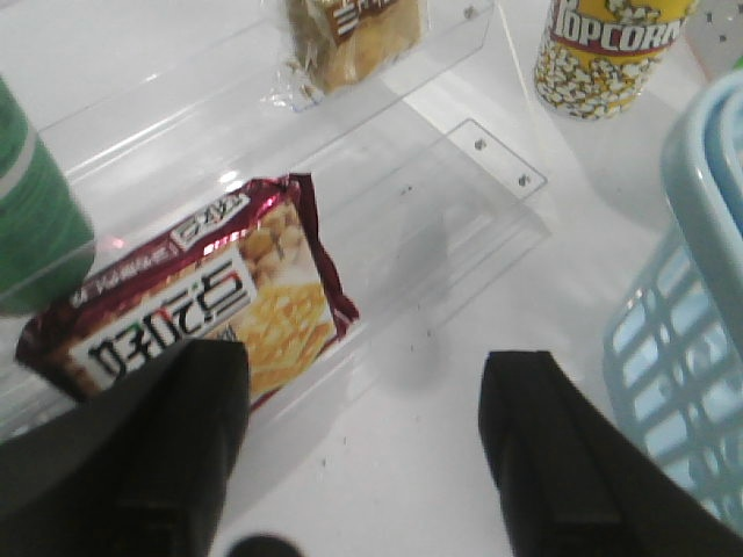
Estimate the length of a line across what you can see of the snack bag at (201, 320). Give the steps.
Actual size ≈ 13.2 cm
Edges: (76, 398), (321, 248)
Size in the image = sqrt((321 - 76)^2 + (398 - 248)^2) = 287 px
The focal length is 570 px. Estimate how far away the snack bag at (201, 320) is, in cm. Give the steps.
Depth = focal length * actual size / size in the image = 570 * 13.2 / 287 = 26.2 cm
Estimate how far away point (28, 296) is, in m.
0.246
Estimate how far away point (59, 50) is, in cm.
50.7
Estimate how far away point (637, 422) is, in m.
0.325
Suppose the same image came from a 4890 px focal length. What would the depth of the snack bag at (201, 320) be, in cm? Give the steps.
Depth = focal length * actual size / size in the image = 4890 * 13.2 / 287 = 224.9 cm
